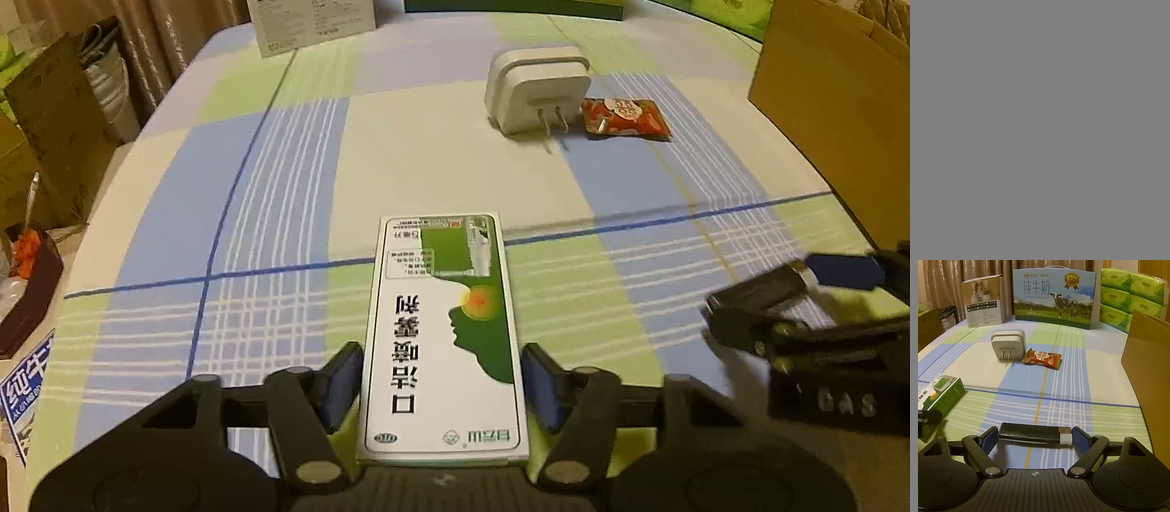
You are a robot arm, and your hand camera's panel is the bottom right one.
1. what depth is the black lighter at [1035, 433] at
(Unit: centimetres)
14.1 cm
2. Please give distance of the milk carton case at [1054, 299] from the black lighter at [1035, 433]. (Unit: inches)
16.7 in
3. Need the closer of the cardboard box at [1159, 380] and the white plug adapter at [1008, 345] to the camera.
the cardboard box
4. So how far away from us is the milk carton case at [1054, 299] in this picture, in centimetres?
40.7 cm
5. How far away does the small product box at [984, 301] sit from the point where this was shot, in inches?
15.7 in
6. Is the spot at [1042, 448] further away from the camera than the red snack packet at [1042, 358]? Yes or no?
no
